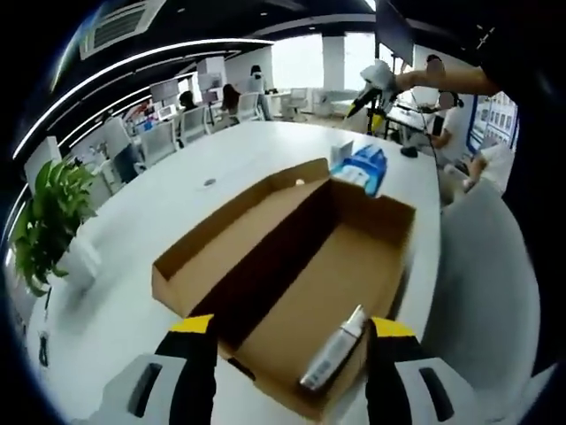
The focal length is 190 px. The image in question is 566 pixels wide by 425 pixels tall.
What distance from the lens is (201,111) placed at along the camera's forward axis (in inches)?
75.40

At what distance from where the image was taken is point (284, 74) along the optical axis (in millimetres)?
3702

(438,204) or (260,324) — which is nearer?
(260,324)

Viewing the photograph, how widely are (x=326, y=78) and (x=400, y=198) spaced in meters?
4.779

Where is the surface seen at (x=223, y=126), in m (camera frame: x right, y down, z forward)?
(-1.192, -1.817, 2.676)

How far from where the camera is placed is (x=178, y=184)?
534mm

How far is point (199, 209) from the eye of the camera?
419 mm

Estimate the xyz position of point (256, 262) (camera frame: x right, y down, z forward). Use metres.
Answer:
(-0.043, 0.035, 0.215)

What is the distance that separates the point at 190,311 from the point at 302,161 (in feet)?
1.709

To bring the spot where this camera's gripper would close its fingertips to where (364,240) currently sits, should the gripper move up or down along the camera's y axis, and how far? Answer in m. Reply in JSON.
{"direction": "up", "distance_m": 0.036}

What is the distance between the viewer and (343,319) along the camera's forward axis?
224mm

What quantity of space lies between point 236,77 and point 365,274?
6.286m

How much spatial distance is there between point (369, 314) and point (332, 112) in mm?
4793

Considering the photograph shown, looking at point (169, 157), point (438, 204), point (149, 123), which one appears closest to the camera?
point (438, 204)

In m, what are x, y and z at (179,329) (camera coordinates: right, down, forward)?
(-0.063, 0.054, 0.079)

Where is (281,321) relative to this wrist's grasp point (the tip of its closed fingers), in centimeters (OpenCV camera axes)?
(-1.2, 6.8, 10.5)

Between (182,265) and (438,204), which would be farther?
(438,204)

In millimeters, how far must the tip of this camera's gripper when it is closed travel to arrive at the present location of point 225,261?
116

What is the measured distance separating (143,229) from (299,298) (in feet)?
1.452

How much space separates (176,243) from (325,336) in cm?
27.0

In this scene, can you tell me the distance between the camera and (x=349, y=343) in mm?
175

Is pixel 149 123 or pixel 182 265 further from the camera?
pixel 149 123

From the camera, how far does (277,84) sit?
13.018ft

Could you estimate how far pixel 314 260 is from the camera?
29.5cm

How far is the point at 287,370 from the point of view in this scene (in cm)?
18.0

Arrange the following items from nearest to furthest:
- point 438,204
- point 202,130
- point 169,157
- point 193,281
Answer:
point 193,281 → point 438,204 → point 169,157 → point 202,130

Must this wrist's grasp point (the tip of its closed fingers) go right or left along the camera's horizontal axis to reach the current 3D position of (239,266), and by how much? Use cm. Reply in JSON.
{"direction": "left", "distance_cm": 5.6}
